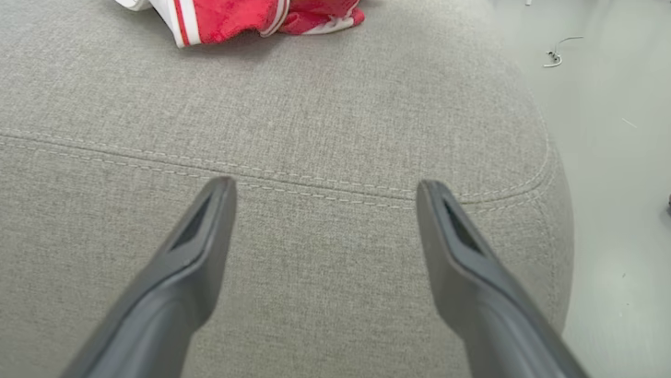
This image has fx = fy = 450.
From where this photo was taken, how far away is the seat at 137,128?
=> 23.4 centimeters
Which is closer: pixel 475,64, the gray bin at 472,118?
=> not found
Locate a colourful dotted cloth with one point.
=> not in the image
